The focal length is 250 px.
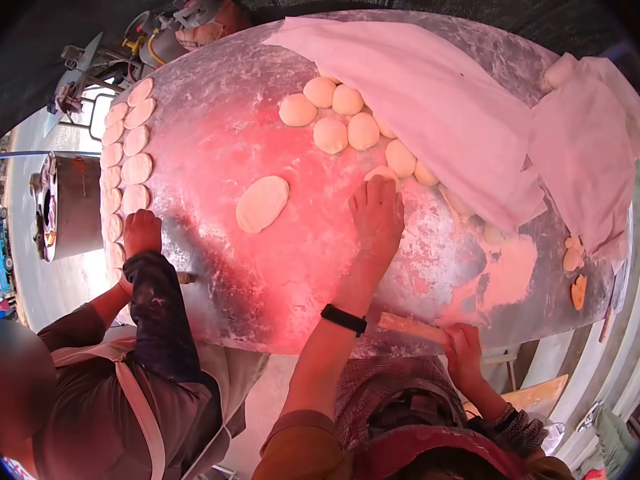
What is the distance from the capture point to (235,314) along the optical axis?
50.8 centimetres

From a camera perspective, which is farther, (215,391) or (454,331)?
(215,391)

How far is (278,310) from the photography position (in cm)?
48.6

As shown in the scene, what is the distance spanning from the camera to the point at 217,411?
1.478 ft

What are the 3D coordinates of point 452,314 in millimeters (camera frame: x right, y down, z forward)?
(266, 145, 423)

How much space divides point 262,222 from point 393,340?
35.3 cm

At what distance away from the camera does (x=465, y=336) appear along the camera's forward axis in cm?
35.7

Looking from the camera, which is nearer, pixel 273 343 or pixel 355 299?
pixel 355 299

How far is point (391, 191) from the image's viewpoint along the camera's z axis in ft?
1.191

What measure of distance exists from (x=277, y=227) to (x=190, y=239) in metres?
0.230

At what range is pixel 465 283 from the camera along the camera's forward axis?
417mm

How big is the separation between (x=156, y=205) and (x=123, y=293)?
26.1 centimetres

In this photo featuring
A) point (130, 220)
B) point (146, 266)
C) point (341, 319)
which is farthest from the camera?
point (130, 220)

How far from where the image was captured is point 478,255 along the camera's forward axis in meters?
0.411

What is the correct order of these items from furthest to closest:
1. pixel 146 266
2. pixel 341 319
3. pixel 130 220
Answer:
1. pixel 130 220
2. pixel 146 266
3. pixel 341 319

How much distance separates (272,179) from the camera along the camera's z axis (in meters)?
0.455

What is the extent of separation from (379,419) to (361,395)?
110 mm

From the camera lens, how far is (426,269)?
431 millimetres

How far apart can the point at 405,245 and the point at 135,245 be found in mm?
550

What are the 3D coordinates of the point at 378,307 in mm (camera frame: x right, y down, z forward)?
(113, 129, 449)

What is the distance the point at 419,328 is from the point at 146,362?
1.469 ft

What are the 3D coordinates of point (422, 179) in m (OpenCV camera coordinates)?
(0.185, -0.111, 0.406)

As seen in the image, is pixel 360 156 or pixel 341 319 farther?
pixel 360 156
